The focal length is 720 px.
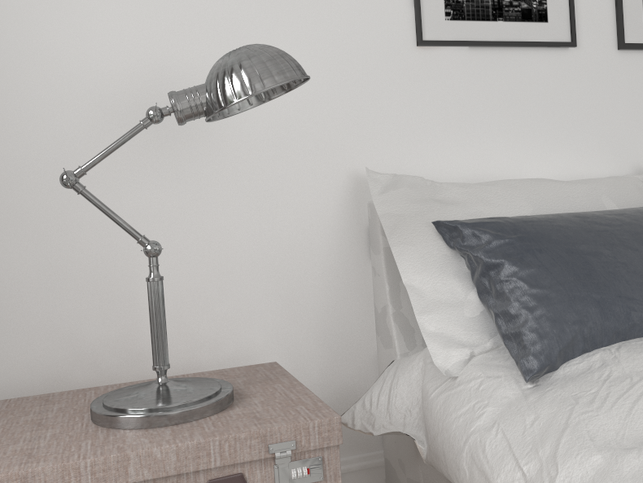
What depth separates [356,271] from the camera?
2043 millimetres

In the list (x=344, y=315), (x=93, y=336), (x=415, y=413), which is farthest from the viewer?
(x=344, y=315)

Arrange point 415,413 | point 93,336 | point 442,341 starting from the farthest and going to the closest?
point 93,336, point 415,413, point 442,341

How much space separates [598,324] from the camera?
147 cm

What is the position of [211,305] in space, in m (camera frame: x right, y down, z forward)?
(-0.29, 0.17, 1.93)

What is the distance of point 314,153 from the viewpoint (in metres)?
2.00

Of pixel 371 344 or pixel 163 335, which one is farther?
pixel 371 344

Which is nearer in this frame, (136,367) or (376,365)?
(136,367)

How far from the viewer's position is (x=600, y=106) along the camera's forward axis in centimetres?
226

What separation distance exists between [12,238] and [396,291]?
38.3 inches

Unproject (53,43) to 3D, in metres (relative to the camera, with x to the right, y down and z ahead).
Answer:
(-0.66, -0.49, 1.80)

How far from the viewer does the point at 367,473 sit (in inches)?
81.1

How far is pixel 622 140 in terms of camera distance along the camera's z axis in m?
2.29

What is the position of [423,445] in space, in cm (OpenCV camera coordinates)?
(23, 46, 164)

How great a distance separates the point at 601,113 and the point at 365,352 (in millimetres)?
1077

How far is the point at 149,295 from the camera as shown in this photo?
1.41 meters

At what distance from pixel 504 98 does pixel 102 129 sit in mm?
1162

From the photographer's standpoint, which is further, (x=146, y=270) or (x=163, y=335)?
(x=146, y=270)

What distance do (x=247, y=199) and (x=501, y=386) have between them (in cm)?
85

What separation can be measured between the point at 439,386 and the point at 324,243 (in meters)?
0.58

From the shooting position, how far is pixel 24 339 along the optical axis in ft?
5.92

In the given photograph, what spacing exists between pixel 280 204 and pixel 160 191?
1.04 ft

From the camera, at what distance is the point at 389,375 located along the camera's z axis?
1.83 metres
